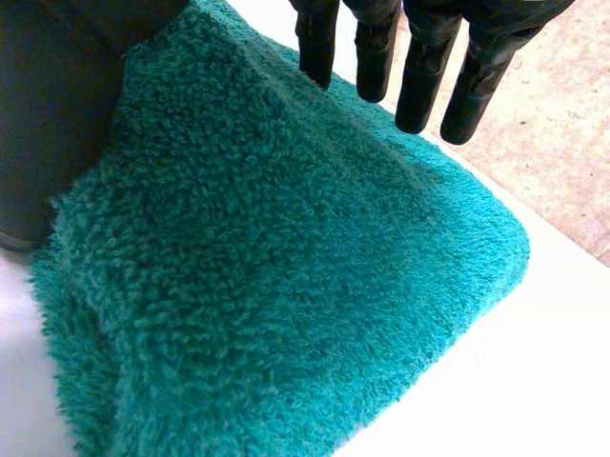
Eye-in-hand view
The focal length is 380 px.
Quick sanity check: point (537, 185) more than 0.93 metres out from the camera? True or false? false
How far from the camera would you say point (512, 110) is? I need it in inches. Its depth is about 24.3 inches.
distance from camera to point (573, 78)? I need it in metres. Maybe 0.556 metres.
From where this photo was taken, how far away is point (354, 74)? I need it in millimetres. Maybe 815 millimetres.
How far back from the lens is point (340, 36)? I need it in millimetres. 744 millimetres.
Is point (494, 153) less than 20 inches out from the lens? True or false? false
